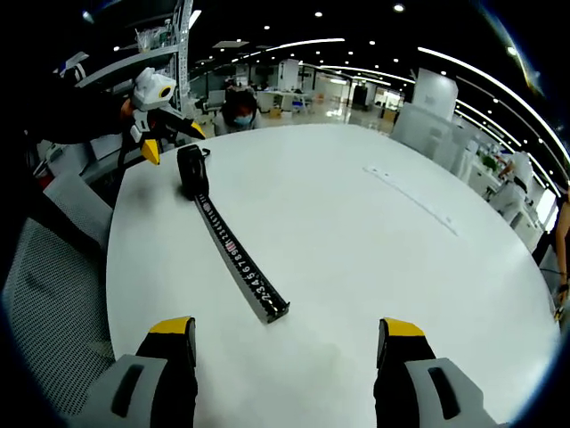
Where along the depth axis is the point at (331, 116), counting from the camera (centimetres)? 432.4 centimetres
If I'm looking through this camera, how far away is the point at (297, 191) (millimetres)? 333 millimetres
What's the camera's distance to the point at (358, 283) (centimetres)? 20.6 centimetres
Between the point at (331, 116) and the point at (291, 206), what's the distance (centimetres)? 513.4 centimetres
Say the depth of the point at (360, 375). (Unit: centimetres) 12.9 centimetres
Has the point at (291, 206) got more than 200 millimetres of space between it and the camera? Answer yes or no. yes
